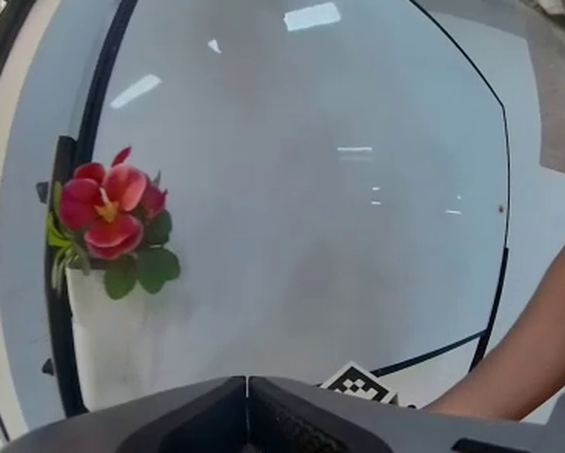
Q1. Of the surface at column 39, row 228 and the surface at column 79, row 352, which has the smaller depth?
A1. The surface at column 79, row 352 is nearer.

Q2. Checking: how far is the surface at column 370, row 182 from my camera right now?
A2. Depth: 362 millimetres.

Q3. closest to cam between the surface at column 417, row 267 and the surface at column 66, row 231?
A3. The surface at column 66, row 231, I think.

